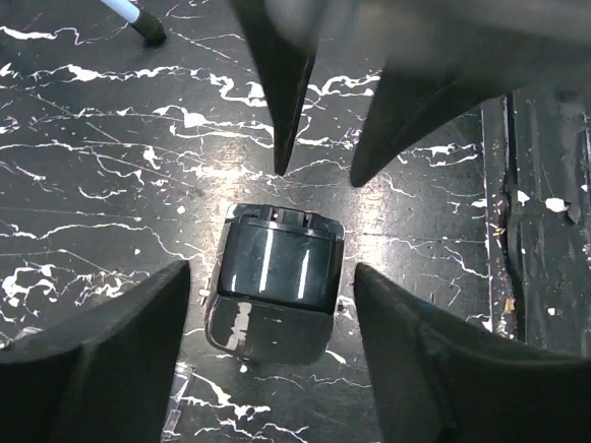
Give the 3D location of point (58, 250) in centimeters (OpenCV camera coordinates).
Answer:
(-19.3, 2.4, 31.3)

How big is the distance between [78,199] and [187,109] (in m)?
0.120

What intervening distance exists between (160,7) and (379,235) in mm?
288

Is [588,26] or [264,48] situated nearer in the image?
[588,26]

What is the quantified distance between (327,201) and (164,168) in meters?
0.140

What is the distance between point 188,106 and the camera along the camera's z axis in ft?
1.130

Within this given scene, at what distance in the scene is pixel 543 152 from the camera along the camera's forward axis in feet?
1.185

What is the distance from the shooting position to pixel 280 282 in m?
0.124

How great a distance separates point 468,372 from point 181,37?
1.231ft

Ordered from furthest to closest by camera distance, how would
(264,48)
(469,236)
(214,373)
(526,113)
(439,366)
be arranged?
(526,113)
(469,236)
(214,373)
(264,48)
(439,366)

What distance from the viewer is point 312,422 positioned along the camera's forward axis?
0.989 ft

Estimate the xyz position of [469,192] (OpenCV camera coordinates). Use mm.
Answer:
(148, -25, 346)

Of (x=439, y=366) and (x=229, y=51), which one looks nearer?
(x=439, y=366)

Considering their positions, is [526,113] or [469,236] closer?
[469,236]

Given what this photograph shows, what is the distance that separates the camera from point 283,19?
95 mm

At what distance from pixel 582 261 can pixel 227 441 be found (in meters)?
0.324

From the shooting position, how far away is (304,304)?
0.124m

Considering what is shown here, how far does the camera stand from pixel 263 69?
0.120m

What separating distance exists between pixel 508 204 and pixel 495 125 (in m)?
0.073

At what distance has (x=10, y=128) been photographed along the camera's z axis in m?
0.330

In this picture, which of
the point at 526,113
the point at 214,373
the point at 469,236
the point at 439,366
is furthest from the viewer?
the point at 526,113

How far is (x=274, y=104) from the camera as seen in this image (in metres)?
0.137

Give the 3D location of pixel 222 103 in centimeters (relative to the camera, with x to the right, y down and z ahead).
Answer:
(-6.4, -10.4, 34.7)
